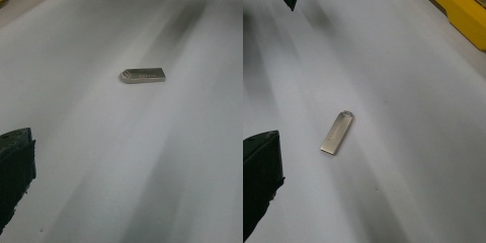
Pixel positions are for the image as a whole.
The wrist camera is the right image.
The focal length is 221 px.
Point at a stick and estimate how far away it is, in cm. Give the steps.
Location: (336, 133)
Edges: (327, 152), (349, 111)
Apparent size = √((349 − 327)² + (152 − 111)²) = 47 px
Physical size ≈ 4.0 cm
Distance from the camera = focal length × physical size / apparent size = 221 × 4.0 / 47 = 18.8 cm
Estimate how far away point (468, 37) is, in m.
0.215
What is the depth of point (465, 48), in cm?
21.3
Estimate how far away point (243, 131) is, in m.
0.190
